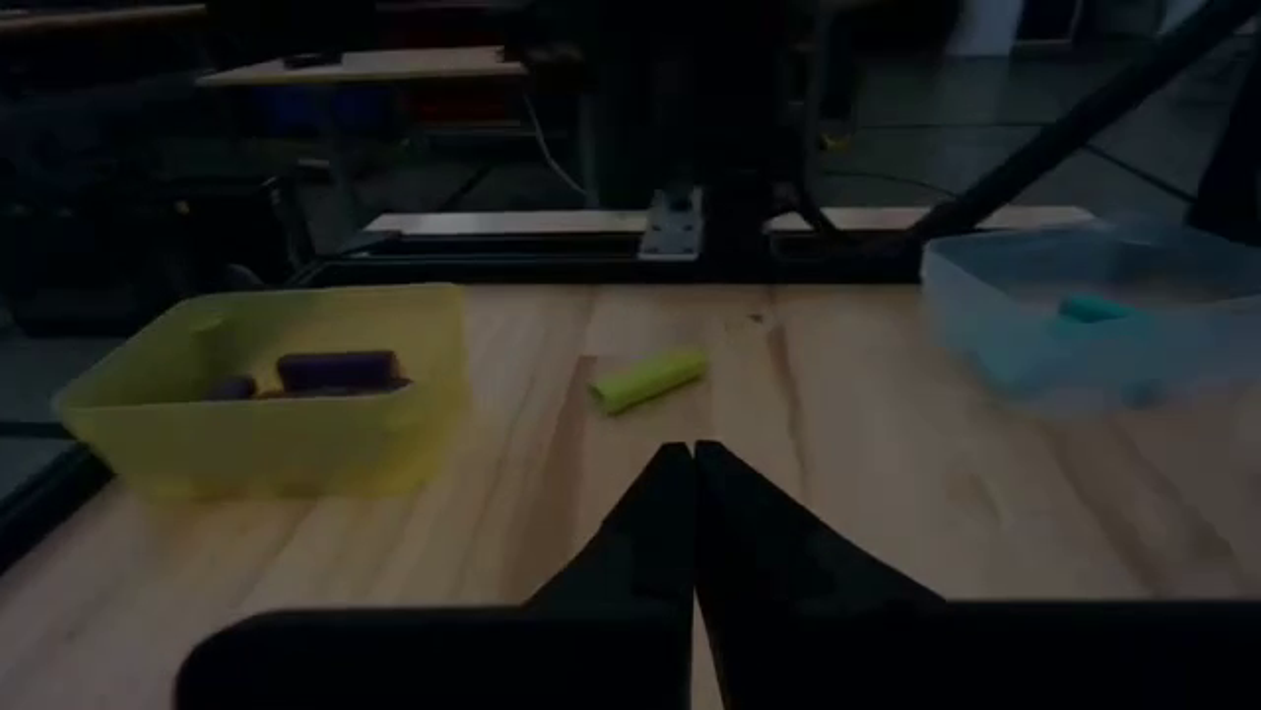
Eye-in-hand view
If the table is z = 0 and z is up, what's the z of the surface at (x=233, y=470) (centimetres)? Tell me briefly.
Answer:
The surface at (x=233, y=470) is 2.2 centimetres above the table.
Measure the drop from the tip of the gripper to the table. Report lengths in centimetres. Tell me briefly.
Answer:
The tool tip's height over the table is 16.3 centimetres.
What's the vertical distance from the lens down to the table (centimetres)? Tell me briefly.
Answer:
The camera is 23.9 centimetres above the table.
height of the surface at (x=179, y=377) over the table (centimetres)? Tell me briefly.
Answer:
Relative to the table, the height of the surface at (x=179, y=377) is 2.9 centimetres.
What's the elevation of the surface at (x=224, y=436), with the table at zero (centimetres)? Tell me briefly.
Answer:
Relative to the table, the height of the surface at (x=224, y=436) is 4.6 centimetres.
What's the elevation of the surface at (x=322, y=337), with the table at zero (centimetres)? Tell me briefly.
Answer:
The surface at (x=322, y=337) is 3.3 centimetres above the table.
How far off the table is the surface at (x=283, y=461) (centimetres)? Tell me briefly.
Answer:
The surface at (x=283, y=461) is 2.8 centimetres above the table.
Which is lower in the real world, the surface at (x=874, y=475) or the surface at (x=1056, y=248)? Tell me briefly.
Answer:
Of the surface at (x=874, y=475) and the surface at (x=1056, y=248), the surface at (x=874, y=475) is lower.
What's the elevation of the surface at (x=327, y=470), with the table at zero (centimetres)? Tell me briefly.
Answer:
Measured up from the table, the surface at (x=327, y=470) is at 1.8 centimetres.
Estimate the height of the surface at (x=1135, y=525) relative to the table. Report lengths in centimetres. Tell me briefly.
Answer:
The surface at (x=1135, y=525) is 0.0 centimetres above the table.
